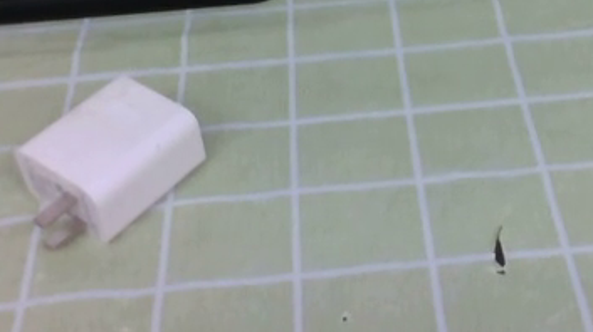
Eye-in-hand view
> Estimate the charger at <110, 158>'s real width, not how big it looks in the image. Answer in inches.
2.6 inches
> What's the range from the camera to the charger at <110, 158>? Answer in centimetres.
37.4 centimetres
